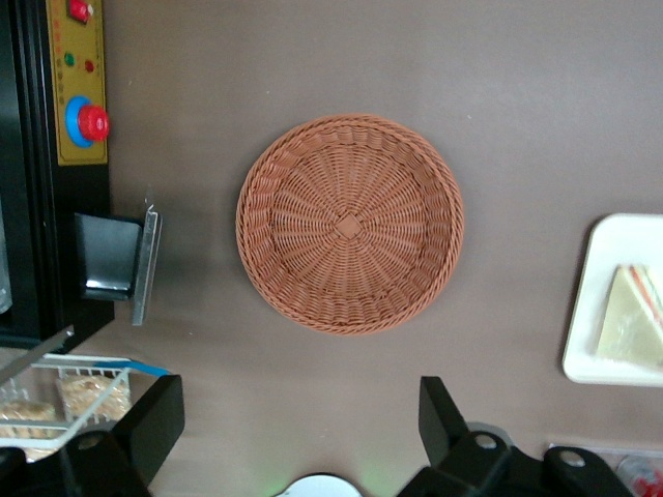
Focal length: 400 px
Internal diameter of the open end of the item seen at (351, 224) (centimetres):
27 cm
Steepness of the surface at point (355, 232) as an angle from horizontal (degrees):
3 degrees
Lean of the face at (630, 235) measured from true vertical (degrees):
89 degrees
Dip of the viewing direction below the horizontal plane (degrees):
74 degrees
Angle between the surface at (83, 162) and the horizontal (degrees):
88 degrees
